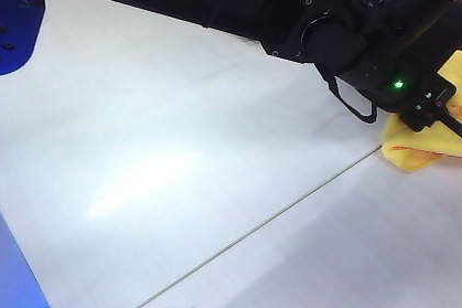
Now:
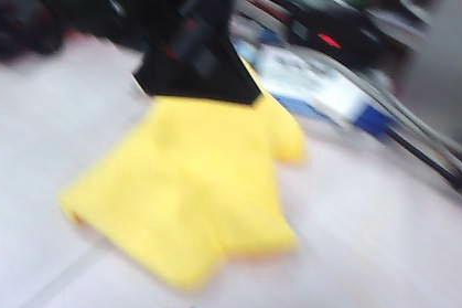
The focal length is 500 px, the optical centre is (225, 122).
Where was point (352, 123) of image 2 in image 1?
out of view
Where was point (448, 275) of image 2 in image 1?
out of view
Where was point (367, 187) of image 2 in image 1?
out of view
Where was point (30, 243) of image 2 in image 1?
[290, 168]
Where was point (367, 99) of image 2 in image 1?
out of view
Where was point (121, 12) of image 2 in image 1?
moved
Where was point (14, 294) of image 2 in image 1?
[285, 199]
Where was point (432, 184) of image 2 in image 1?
out of view
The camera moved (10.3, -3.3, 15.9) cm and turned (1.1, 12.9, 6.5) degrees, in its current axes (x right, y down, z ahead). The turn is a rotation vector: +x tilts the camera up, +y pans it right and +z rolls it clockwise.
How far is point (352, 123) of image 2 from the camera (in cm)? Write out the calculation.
Same point in image 1: out of view, so can't triangulate
Depth ≈ 47.1 cm
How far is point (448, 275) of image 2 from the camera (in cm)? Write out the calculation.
Same point in image 1: out of view, so can't triangulate
Depth ≈ 40.1 cm
